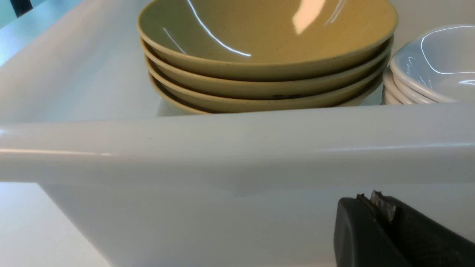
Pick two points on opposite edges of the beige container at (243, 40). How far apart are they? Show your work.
Physical size ≈ 17.1 cm
Edges: (144, 40), (385, 40)
Size in the image = 385 − 144 = 241 px
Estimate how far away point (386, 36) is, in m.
0.236
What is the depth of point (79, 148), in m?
0.145
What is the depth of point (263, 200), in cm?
17.5
